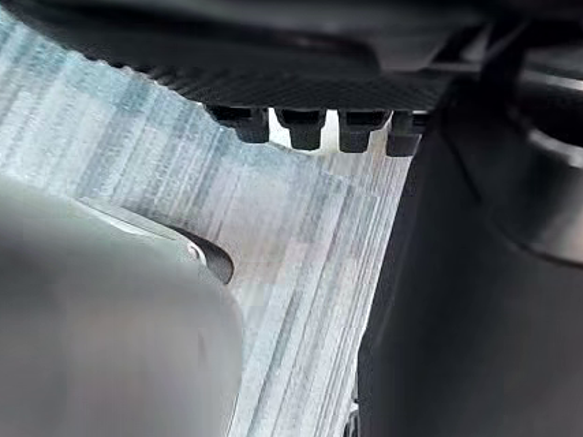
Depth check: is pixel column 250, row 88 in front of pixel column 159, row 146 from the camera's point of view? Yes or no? Yes
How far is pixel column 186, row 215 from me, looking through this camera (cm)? About 57.6 cm
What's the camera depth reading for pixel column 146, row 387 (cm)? About 10.9 cm
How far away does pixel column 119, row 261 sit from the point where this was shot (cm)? About 11.4 cm
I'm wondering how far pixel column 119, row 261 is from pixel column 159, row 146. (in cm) About 48.5 cm
